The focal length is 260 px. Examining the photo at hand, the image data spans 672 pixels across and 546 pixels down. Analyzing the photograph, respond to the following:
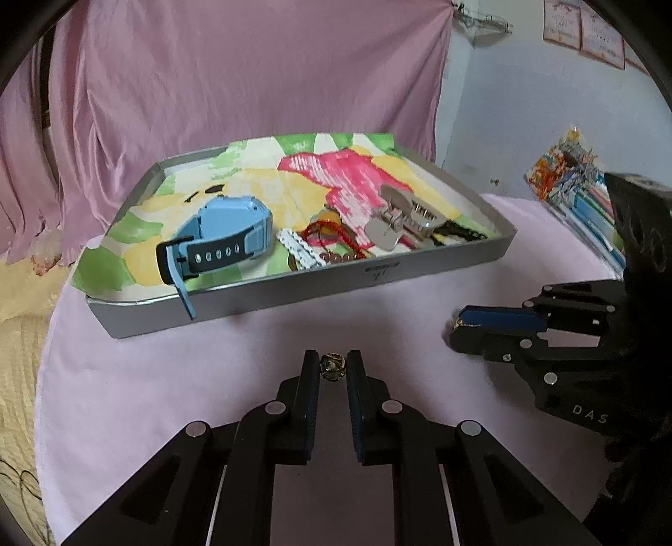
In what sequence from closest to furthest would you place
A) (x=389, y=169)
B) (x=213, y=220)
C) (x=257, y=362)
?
(x=257, y=362) → (x=213, y=220) → (x=389, y=169)

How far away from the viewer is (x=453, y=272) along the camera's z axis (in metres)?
0.199

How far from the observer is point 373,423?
7.3 centimetres

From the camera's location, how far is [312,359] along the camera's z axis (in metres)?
0.109

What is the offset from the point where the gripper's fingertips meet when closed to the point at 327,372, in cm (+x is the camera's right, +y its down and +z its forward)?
(-0.2, 0.6, -0.4)

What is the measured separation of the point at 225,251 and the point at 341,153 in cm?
25.8

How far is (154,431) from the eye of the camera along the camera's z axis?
0.308 feet

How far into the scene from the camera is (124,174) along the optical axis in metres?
0.520

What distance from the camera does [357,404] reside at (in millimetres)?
81

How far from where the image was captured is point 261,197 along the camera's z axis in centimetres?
24.1

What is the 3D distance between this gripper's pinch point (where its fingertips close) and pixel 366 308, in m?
0.046

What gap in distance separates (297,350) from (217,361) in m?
0.045

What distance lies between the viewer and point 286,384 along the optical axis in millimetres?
94

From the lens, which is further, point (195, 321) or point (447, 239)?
point (447, 239)

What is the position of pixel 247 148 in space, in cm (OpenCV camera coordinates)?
(-10.9, -18.5, 28.0)

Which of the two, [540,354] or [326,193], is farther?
[326,193]

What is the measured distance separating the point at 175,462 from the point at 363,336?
118mm

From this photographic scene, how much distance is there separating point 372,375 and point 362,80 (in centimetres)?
103.0

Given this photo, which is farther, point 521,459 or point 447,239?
point 447,239

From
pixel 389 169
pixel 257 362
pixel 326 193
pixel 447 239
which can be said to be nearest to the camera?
pixel 257 362

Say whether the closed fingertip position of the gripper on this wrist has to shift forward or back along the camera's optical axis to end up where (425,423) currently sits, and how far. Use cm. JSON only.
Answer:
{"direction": "back", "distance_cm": 6.3}

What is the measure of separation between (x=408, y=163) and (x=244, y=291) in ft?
1.029

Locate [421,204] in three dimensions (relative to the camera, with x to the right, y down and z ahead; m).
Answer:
(0.078, -0.077, 0.207)

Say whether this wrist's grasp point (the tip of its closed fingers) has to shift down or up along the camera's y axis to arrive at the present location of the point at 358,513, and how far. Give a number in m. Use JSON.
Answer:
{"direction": "down", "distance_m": 0.064}

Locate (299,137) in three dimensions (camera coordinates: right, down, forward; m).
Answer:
(-0.044, -0.209, 0.301)

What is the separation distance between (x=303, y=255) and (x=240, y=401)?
0.104 m

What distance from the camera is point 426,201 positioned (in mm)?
276
